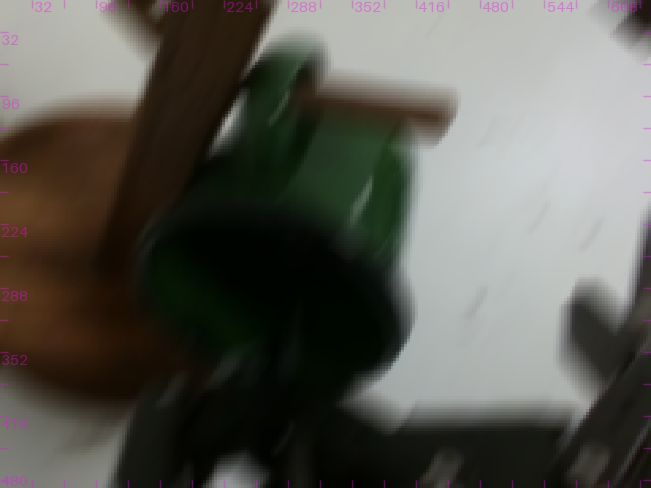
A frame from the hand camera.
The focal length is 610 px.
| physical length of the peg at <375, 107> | 4.4 centimeters |
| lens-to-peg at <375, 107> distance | 17.0 centimeters |
